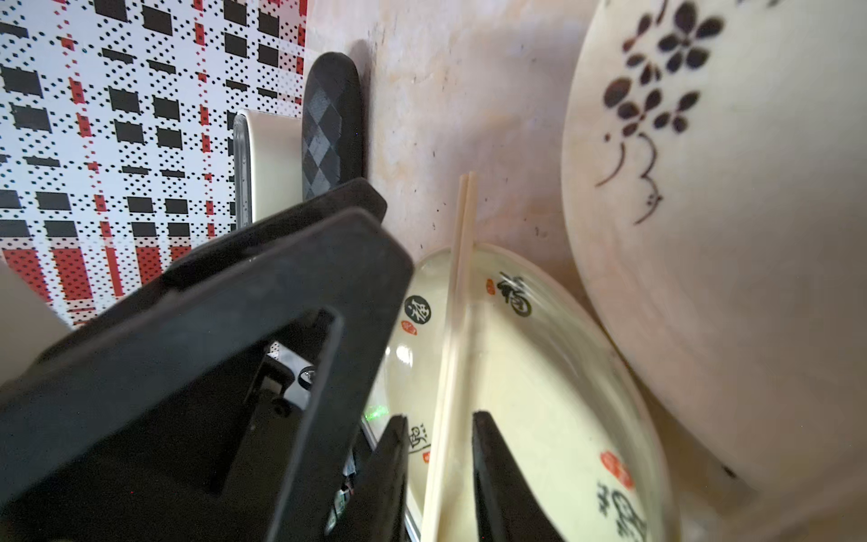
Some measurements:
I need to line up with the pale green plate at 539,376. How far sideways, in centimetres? right 3.9 centimeters
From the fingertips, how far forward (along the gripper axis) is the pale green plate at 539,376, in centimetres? 2.6 centimeters
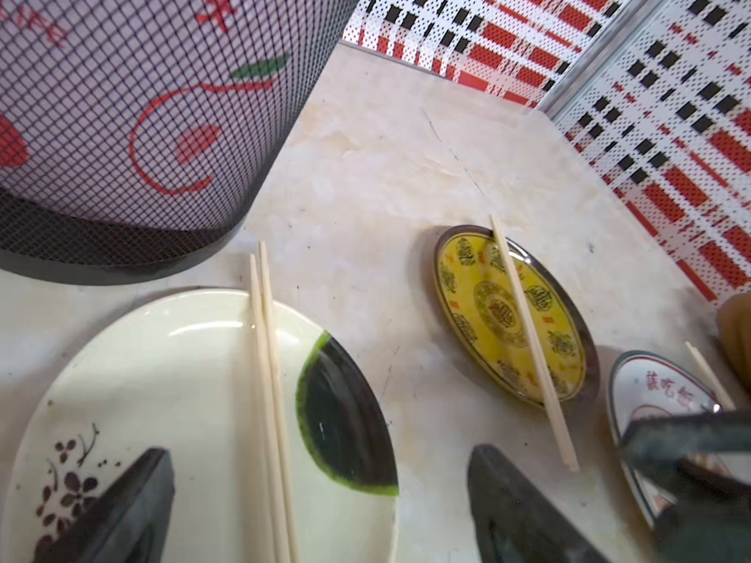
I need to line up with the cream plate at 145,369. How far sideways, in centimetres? left 7.6 centimeters
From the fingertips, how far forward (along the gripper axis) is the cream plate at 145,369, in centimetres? 7.0 centimeters
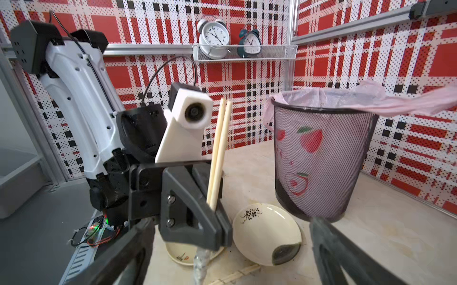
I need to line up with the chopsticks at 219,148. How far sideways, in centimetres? left 0.9 centimeters
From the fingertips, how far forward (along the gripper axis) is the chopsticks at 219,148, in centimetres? 3.7 centimeters
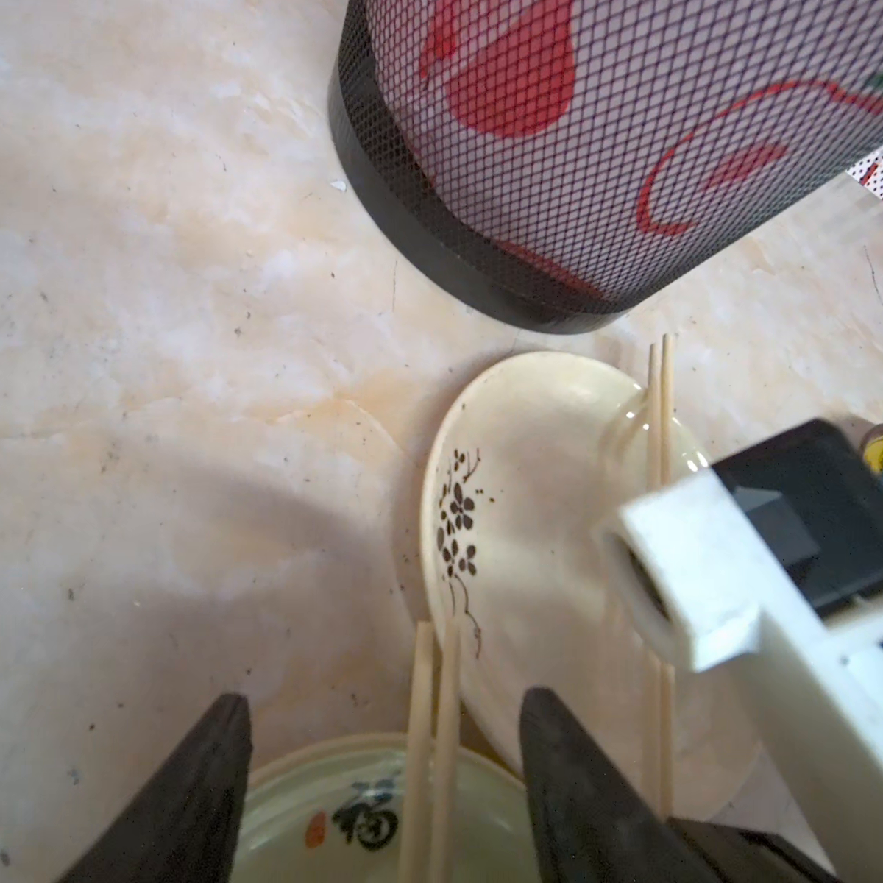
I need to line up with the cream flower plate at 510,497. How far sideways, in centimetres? right 4.6 centimeters
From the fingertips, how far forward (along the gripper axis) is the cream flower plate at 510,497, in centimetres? 8.8 centimeters
